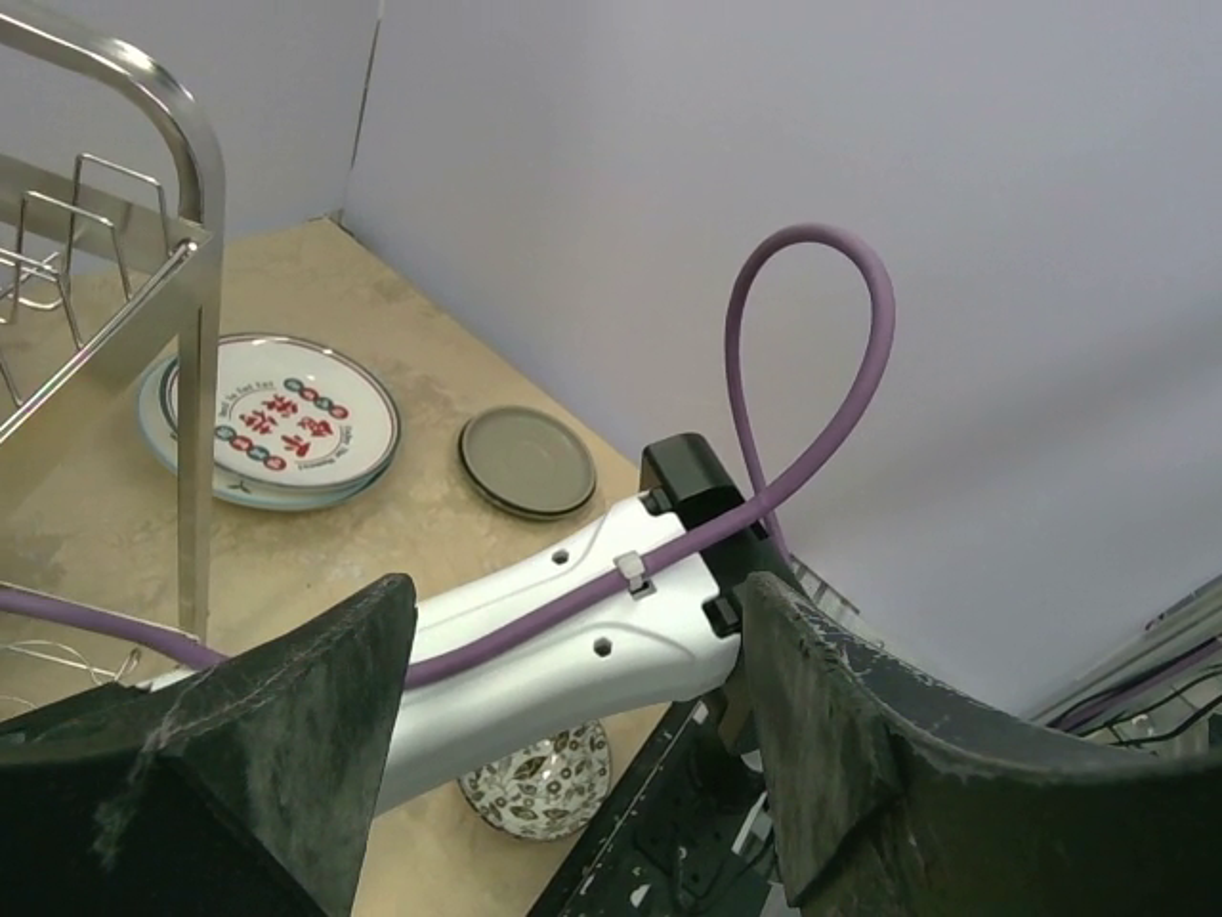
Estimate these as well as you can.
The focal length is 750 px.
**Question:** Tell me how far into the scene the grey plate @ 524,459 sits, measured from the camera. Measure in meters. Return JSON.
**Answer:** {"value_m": 0.781}

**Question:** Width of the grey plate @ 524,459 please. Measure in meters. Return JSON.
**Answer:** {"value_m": 0.149}

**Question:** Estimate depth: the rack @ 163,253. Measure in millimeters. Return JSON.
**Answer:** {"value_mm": 277}

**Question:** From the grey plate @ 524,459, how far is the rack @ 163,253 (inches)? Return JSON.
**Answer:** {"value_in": 20.2}

